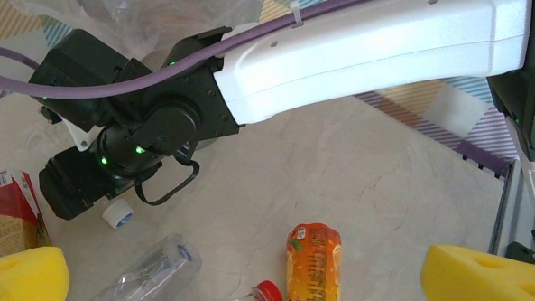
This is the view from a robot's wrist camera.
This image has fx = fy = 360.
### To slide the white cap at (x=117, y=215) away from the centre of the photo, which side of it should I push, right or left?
right

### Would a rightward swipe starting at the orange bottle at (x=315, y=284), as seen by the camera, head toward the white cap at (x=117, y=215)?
no

